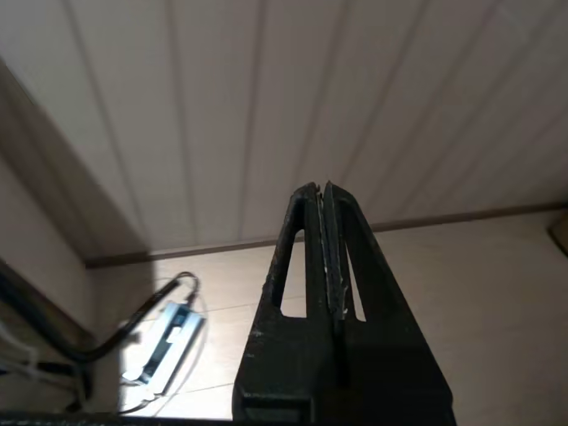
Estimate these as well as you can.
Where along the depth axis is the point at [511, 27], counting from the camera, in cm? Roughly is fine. approximately 56 centimeters
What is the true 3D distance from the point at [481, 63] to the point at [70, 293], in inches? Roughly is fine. approximately 34 inches
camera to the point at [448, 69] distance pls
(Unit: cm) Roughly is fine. approximately 61 centimeters
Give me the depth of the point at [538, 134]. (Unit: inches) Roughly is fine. approximately 32 inches
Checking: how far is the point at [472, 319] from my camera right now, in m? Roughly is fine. approximately 1.10 meters
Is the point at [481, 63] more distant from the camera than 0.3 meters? yes
